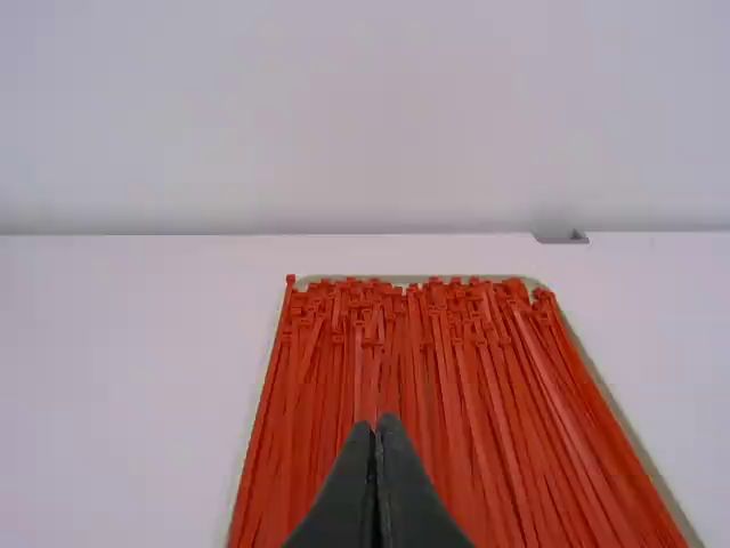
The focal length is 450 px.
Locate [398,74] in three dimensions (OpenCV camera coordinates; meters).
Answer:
(0.027, -0.227, 0.496)

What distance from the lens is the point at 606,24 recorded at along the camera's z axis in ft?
1.565

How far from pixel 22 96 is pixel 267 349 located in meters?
0.411

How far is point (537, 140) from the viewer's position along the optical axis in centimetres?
54.0

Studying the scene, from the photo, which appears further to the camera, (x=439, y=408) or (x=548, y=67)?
(x=548, y=67)

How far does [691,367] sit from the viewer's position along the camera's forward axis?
0.370 m

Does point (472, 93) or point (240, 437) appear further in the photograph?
point (472, 93)

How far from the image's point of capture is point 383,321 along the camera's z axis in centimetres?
40.6

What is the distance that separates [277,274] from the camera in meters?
0.484

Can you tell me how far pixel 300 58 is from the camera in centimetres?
48.3

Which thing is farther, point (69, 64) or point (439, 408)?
point (69, 64)

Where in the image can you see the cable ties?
(456, 376)

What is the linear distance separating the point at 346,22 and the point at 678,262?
18.19 inches

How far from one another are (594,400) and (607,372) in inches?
1.84

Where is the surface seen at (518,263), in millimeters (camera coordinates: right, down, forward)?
(165, -17, 511)

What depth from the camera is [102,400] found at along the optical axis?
1.098ft

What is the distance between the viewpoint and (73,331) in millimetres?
402

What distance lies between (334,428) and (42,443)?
0.659ft
